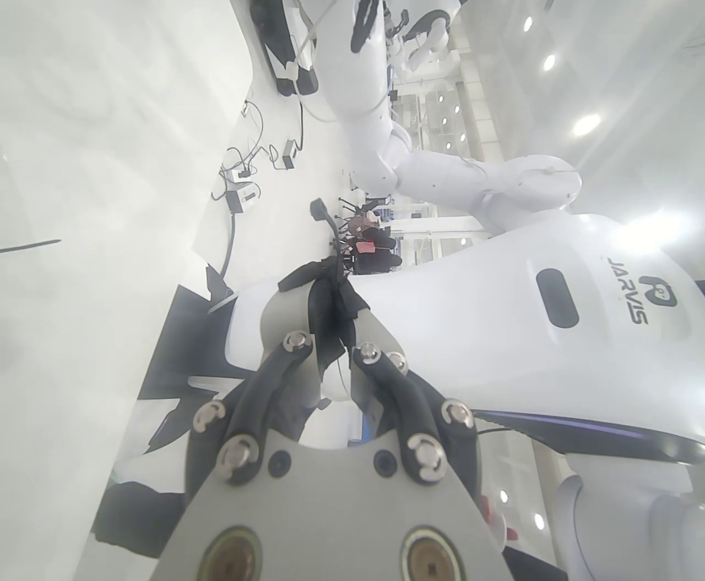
in the picture how much farther away the point at column 158, row 86 is than the point at column 80, row 182
Answer in centimeters. Tell me briefly.
8.2 centimeters more distance.

Tell me the distance between the point at column 201, row 197 and the point at column 461, row 272. Answer in centimeters. Answer in a sentence.
That's roughly 41.6 centimeters.

Quick one: depth of the point at column 431, row 307 in centimeters? Tell me briefly.
33.3 centimeters or so.

How far apart are the point at column 158, row 86 and the point at column 52, row 14 in real space, point to point in centimeters? Answer in a sentence.
It comes to 10.6 centimeters.

Depth to the point at column 461, row 272, please. Answer in centimeters. Tell me briefly.
33.8 centimeters or so.

Which would the camera see as farther away: the point at column 201, row 197 or the point at column 52, row 14? Answer in a sentence.
The point at column 201, row 197 is the more distant one.

distance from the point at column 80, row 182 to the point at column 92, row 175 in centimeters? Tell me briefly.
About 1.6 centimeters.

Estimate the distance between the camera and the point at column 92, row 175. Answer in centimeters. Answer in a sentence.
Its depth is about 25.1 centimeters.

